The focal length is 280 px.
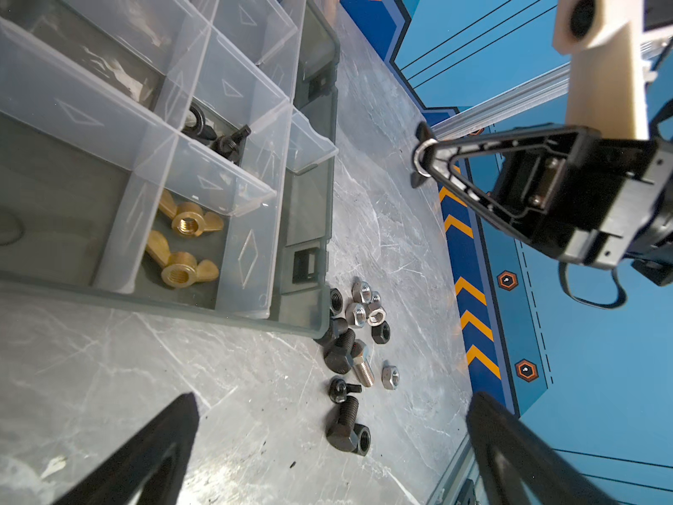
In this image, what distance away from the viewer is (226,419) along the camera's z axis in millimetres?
188

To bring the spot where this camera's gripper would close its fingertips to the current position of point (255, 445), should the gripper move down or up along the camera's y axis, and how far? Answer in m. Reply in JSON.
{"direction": "down", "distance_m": 0.078}

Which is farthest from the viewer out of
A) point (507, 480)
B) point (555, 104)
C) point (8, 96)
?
point (555, 104)

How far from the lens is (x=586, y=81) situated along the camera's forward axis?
169 mm

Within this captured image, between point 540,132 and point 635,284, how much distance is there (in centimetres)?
66.4

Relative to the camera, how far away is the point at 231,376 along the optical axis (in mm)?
195

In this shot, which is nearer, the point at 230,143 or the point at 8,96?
the point at 8,96

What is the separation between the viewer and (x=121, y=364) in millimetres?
148

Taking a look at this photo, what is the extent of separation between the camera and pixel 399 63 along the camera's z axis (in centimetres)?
58.5

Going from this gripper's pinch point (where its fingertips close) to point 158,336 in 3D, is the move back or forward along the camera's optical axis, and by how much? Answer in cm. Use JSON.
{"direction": "forward", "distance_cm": 6.9}

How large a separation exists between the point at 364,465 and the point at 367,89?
0.500 metres

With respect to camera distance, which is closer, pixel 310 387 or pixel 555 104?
pixel 310 387

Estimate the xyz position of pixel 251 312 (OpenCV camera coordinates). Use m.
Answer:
(-0.049, 0.032, 0.162)

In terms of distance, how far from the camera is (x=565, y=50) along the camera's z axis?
16.6 cm

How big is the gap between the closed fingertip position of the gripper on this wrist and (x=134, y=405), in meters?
0.121

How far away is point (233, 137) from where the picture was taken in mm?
219

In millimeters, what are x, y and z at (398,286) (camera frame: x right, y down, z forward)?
(96, 48, 438)

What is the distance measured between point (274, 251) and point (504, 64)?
72.3 centimetres

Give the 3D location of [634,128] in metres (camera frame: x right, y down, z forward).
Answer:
(0.162, -0.063, 0.153)

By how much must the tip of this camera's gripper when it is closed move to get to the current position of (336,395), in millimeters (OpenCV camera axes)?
(1, 74, 168)

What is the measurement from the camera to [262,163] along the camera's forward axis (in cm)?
20.3

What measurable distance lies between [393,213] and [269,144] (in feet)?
0.989

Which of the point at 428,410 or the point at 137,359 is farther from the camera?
the point at 428,410

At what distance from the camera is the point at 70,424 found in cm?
12.9

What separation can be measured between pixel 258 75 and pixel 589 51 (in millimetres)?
200

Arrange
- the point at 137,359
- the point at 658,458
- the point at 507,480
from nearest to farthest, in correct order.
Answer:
the point at 507,480 → the point at 137,359 → the point at 658,458

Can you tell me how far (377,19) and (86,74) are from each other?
1.723 feet
